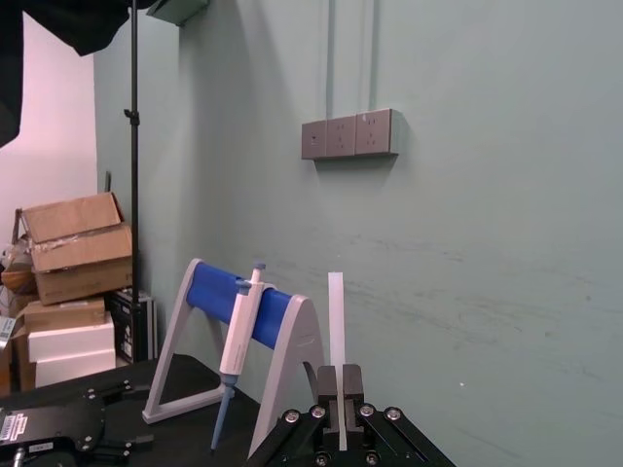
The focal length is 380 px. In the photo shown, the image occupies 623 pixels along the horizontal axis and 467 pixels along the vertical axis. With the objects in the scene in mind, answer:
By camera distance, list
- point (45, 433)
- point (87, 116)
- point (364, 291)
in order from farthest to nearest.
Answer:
1. point (87, 116)
2. point (364, 291)
3. point (45, 433)

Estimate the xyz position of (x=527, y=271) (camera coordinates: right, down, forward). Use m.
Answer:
(0.342, 0.052, 0.615)

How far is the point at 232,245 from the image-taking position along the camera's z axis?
1.235 meters

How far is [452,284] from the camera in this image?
70.7cm

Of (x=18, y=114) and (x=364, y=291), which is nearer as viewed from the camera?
(x=364, y=291)

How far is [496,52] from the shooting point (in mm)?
633

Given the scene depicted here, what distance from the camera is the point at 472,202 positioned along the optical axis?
67.3cm

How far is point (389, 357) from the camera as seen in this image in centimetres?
81.3

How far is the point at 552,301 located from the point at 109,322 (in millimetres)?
1672

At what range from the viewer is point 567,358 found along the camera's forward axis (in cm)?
58.0

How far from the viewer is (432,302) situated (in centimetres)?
73.6

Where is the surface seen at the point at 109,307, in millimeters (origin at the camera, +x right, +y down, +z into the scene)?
(-977, 324, 1808)

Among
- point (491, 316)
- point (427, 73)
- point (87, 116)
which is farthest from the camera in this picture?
point (87, 116)

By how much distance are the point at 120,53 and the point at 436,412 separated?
7.123 ft

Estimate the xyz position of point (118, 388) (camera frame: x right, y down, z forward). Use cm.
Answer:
(-25.3, 19.1, 48.8)

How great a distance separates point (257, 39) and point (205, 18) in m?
0.339

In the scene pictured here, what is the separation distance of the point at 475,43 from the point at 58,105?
7.743 ft

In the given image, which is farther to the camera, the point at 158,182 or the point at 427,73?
the point at 158,182

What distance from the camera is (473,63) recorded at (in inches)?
26.06

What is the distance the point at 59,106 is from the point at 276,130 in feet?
6.030

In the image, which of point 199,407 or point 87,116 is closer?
point 199,407

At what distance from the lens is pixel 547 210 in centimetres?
59.0

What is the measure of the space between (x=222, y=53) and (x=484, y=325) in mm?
1114
